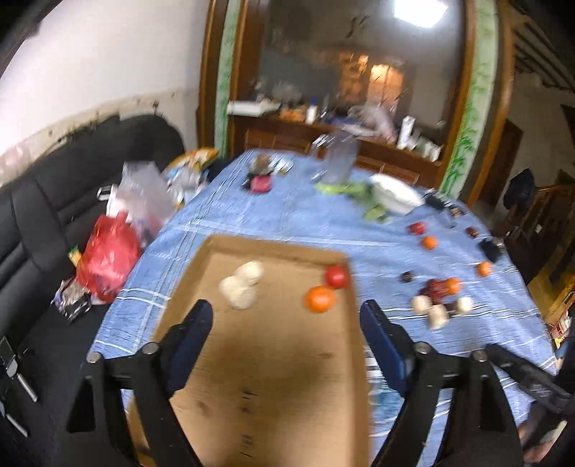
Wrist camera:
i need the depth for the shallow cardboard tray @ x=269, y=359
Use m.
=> 0.207 metres
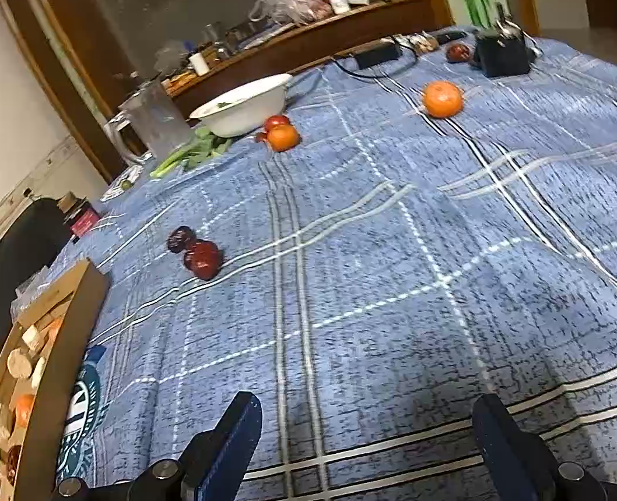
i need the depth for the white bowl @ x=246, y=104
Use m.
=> 0.438 metres
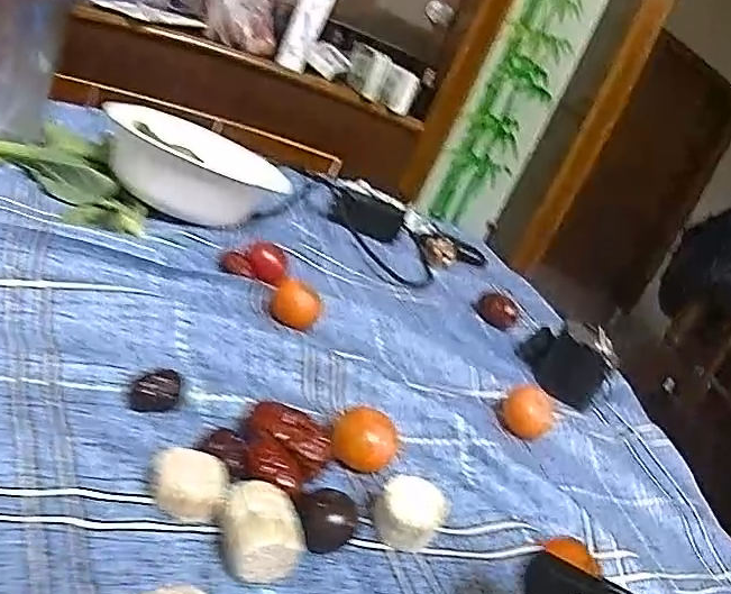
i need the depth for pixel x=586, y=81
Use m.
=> 1.199 metres
